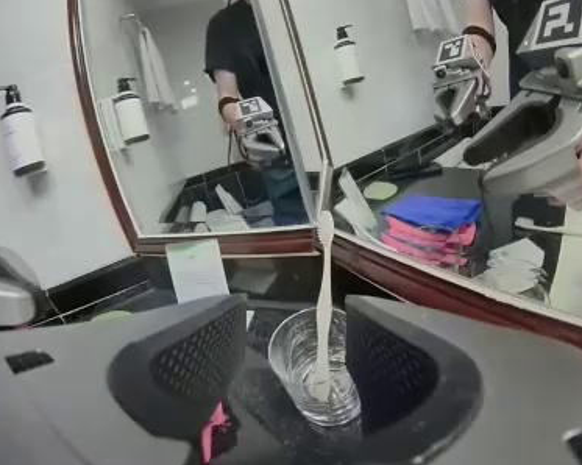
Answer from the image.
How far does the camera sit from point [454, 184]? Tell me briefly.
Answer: The camera's distance to point [454, 184] comes out to 54.9 cm.
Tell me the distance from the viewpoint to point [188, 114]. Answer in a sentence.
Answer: From where the picture was taken, point [188, 114] is about 131.6 cm away.
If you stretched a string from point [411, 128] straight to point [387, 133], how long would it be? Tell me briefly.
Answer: The distance from point [411, 128] to point [387, 133] is 16.2 cm.
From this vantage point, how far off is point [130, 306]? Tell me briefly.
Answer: Along the camera's viewing axis, point [130, 306] is 45.4 cm out.
